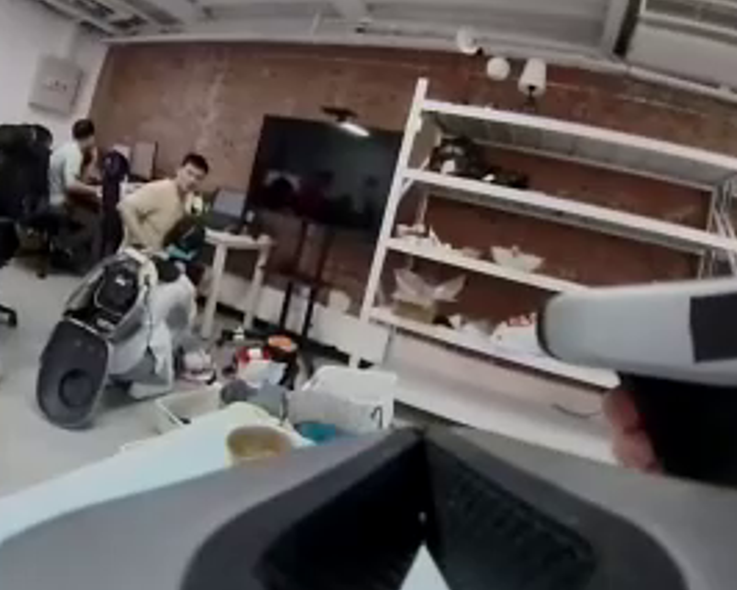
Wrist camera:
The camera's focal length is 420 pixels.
1. I'm trying to tell which is farther from the camera, the point at (646,167) or the point at (253,131). Tell me briefly.
the point at (253,131)
2. The point at (688,317) is how far from the camera? I need it in metres. Tell me briefly.
About 0.10 meters.
3. Report the point-to-point distance between the point at (447,112) and the point at (646,167). I need it in metres. Tell me briefly.
Roughly 1.31 meters.
4. Work out how far the point at (447,112) is from the camera's viewpoint. I need it in metres. Answer in a sentence.
The depth is 2.24 meters.
5. Could you check if the point at (588,40) is closer to the camera than 1 meter? Answer yes or no.
no
6. Determine whether the point at (23,170) is positioned farther from the camera than the point at (90,137). Answer yes or no.
no
